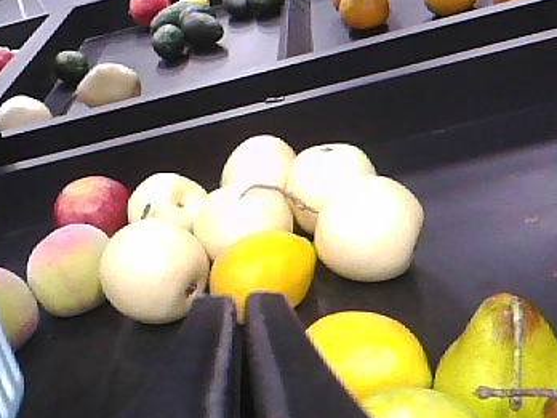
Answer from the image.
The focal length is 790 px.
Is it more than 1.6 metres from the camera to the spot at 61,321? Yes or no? No
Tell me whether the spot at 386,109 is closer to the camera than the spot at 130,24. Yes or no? Yes
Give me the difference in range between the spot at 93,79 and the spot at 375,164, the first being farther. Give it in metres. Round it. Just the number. 0.27
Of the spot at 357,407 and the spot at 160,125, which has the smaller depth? spot at 357,407
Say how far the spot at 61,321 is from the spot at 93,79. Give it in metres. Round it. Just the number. 0.48
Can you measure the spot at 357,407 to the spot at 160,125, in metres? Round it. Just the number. 0.86
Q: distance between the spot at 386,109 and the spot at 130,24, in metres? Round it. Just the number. 0.90
